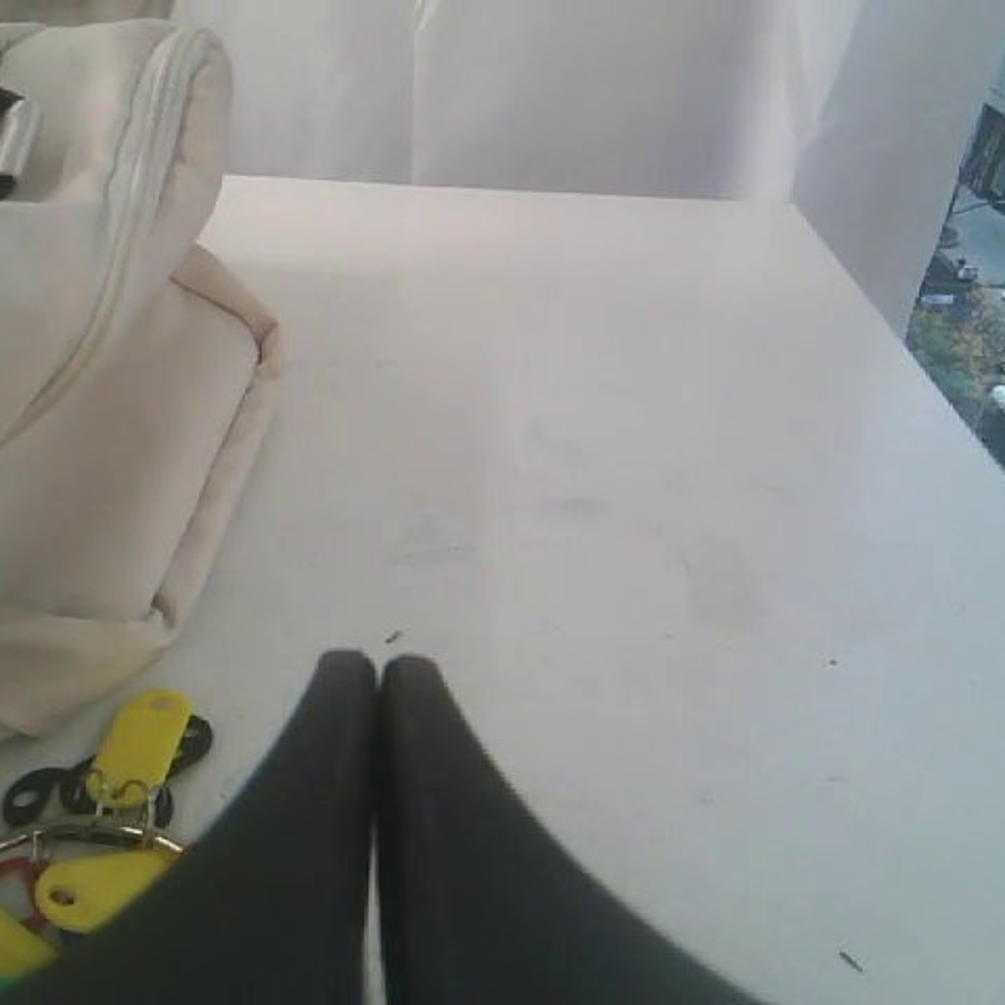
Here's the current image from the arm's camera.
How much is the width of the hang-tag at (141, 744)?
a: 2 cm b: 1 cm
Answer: a
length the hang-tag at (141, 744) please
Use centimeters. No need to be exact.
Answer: 4 cm
